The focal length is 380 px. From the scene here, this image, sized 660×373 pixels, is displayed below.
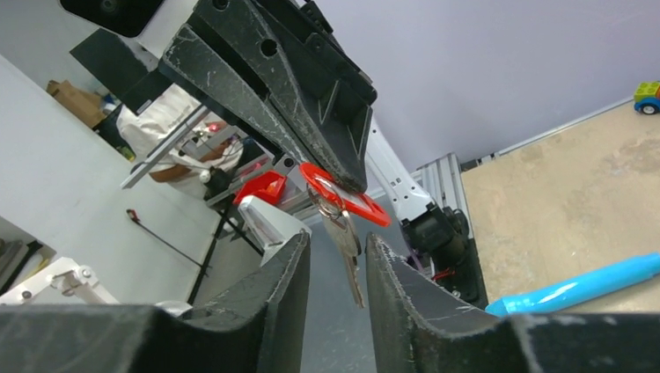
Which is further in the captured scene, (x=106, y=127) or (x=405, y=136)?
(x=106, y=127)

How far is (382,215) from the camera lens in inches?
6.01

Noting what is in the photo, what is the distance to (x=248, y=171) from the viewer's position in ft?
5.691

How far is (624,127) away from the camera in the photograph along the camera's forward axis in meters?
0.676

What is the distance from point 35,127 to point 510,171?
2.774 meters

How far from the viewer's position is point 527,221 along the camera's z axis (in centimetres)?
66.8

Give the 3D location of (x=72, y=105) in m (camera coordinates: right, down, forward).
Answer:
(-1.794, -0.567, 2.684)

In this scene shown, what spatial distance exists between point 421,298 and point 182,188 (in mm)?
1897

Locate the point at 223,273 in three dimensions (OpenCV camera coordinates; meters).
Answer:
(-0.804, 0.653, 2.887)

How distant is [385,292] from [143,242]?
2.975m

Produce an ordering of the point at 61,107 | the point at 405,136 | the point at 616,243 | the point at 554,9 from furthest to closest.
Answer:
the point at 61,107, the point at 405,136, the point at 554,9, the point at 616,243

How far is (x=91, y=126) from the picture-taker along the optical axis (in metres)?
2.767

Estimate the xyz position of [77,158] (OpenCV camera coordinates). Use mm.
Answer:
(-1683, -184, 2560)

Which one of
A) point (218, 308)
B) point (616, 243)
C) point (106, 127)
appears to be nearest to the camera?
point (218, 308)

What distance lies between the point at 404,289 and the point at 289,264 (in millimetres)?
33

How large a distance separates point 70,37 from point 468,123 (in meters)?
3.235

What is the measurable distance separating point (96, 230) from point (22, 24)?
152.8 cm

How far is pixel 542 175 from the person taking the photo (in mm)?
716

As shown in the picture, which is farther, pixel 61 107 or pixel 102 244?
pixel 61 107

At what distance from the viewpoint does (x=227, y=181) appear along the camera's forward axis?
69.52 inches

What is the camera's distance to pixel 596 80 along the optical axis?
75.0 centimetres

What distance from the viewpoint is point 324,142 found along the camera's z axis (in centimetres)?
15.8

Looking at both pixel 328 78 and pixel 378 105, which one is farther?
pixel 378 105
